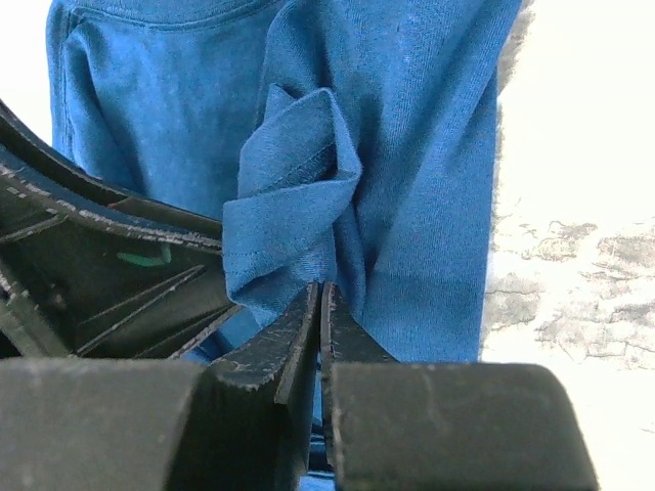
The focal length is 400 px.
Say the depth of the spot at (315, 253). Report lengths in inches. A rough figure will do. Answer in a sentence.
Looking through the camera, the spot at (315, 253) is about 6in away.
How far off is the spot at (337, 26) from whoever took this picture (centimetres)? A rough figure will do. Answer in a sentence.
The spot at (337, 26) has a depth from the camera of 14cm.
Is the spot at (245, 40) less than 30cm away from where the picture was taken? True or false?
True
